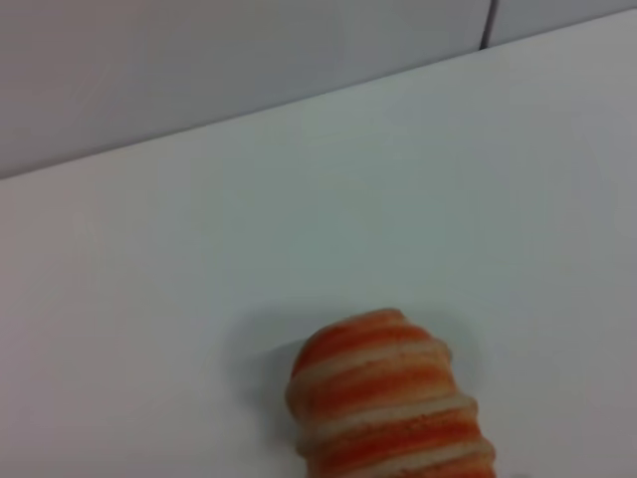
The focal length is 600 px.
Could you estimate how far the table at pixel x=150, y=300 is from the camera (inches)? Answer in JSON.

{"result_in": 10.4}

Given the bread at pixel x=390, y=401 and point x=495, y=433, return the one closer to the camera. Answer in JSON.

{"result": "bread at pixel x=390, y=401"}

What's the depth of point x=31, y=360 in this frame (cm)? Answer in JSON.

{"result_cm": 25.4}

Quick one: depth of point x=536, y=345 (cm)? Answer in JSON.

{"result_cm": 24.1}

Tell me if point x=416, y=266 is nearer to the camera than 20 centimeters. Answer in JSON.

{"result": false}

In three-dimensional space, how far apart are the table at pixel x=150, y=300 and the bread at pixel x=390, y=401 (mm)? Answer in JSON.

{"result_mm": 122}

